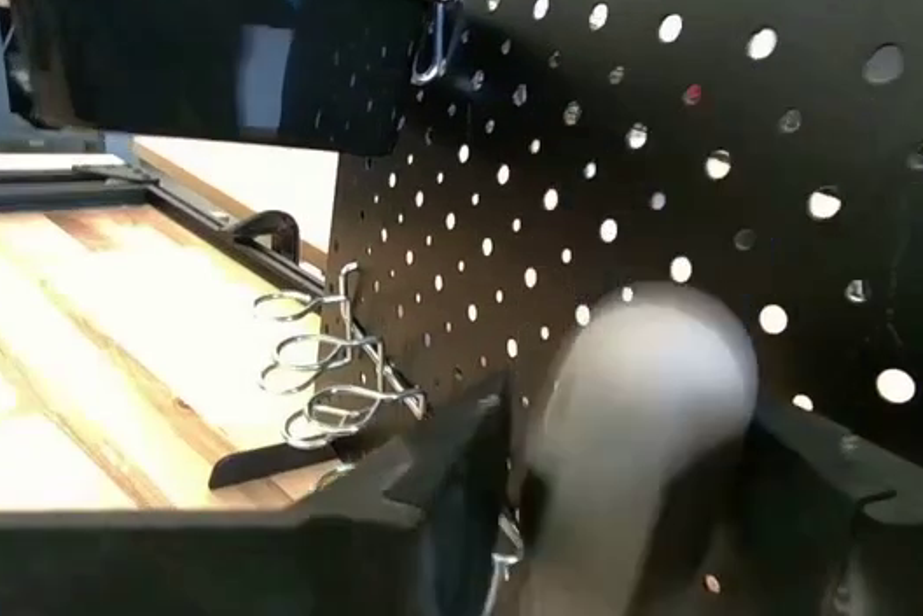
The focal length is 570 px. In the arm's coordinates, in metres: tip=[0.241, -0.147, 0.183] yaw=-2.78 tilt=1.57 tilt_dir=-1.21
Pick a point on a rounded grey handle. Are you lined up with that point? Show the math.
Rounded grey handle: at (661, 380)
Where the gripper would land, going straight down: below the image
Gap right in the image ≈ 0.001 m
Gap up in the image ≈ -0.029 m (measured in the arm's xy plane; from this camera angle, the point appears above the landing spot)
Image right, in the arm's axes = (cos(yaw), sin(yaw)) = (cos(-2.78), sin(-2.78)) = (-0.935, -0.354)
Image up, in the arm's axes = (-sin(yaw), cos(yaw)) = (0.354, -0.935)
Move = gap right · image right + gap up · image up = 0.001 · (-0.935, -0.354) + (-0.029) · (0.354, -0.935) = (-0.011, 0.027) m
Target = tip + move = (0.241, -0.147) + (-0.011, 0.027) = (0.230, -0.120) m
Length of the move = √((-0.011)² + 0.027²) = 0.029 m
Lined up (within 0.02 m)? 0.029 ≥ 0.02, so no
